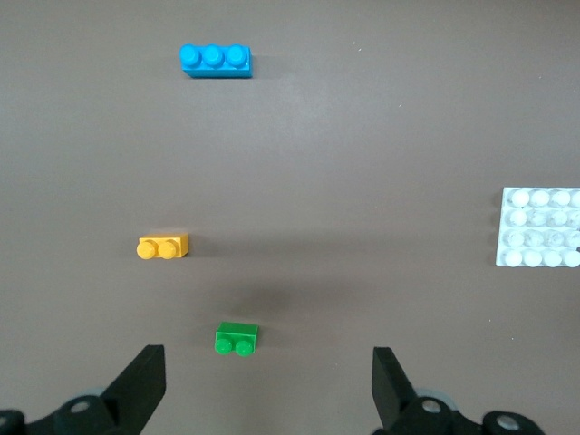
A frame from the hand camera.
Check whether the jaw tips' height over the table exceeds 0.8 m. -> nope
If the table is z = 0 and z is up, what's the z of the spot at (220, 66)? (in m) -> It's 0.036 m up.
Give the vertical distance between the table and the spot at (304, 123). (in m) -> It's 0.000 m up.
